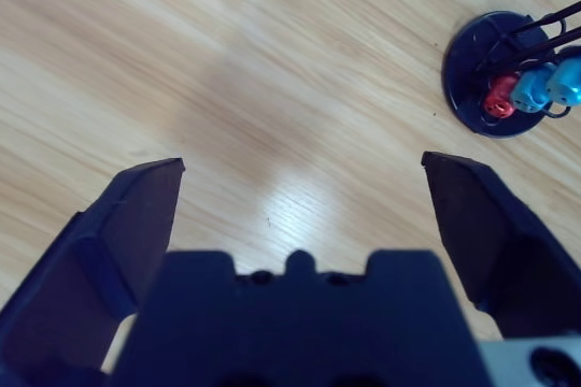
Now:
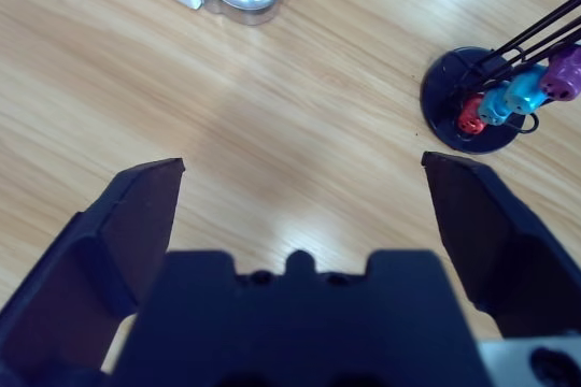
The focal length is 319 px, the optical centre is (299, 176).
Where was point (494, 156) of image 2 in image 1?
[516, 140]
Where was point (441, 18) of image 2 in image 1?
out of view
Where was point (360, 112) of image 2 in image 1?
[372, 86]
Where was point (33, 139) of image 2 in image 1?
out of view
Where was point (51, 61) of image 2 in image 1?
[6, 19]
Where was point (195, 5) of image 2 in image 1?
out of view
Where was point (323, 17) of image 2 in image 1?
out of view
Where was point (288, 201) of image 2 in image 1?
[288, 187]
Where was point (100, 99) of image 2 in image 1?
[68, 66]
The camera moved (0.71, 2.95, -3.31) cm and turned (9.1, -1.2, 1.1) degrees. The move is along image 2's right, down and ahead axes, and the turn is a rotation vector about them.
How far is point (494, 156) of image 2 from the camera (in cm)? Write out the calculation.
Same point in image 1: (516, 140)
Lens distortion: small
With the camera's turn undone = (516, 140) rotated by (-9.1, 1.2, -1.1) degrees = (524, 186)
Parallax in x = 524 − 494 = 30 px
Pixels from centre = 524 − 299 = 225 px
Depth = (focal length × move right − pixels from centre × move ahead) / parallax = (319 × 0.71 − 225 × (-3.31)) / 30 = (226.49 − (-744.75)) / 30 = 971.24 / 30 = 32.4 cm
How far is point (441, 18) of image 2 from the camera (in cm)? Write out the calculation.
Same point in image 1: out of view, so can't triangulate
Depth by eye ≈ 33.5 cm
